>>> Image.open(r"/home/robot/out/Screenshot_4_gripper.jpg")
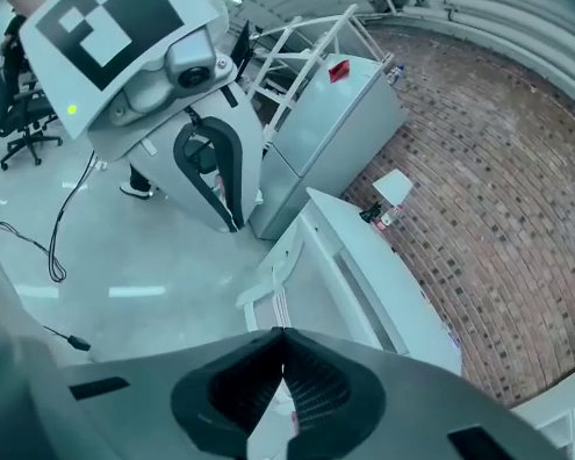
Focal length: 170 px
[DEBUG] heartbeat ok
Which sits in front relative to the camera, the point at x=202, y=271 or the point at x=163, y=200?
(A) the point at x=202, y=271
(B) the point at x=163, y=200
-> A
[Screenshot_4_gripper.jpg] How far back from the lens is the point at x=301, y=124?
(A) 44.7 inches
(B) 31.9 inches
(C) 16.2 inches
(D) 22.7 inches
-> A
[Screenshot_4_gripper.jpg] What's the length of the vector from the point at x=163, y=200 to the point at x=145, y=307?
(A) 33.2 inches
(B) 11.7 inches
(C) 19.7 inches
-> A
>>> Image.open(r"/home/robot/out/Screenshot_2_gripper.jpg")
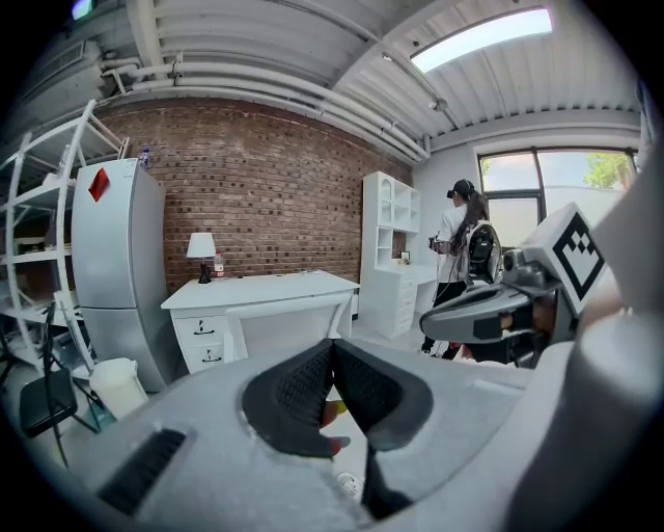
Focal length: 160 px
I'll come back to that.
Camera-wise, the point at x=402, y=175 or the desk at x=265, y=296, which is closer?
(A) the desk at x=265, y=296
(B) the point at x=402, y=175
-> A
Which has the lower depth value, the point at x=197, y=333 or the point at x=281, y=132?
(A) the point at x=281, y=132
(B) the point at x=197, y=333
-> B
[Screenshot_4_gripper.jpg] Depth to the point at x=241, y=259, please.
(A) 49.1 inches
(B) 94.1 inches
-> A
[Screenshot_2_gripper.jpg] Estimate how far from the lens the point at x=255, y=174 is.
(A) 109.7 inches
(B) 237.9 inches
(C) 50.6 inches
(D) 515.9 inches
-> C
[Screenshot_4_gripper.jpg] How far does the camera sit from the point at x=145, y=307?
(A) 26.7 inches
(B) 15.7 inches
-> A
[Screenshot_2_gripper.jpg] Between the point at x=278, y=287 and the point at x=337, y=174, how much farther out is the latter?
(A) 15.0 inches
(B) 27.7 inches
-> B
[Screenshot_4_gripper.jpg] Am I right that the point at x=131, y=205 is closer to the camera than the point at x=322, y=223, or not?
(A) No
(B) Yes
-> A
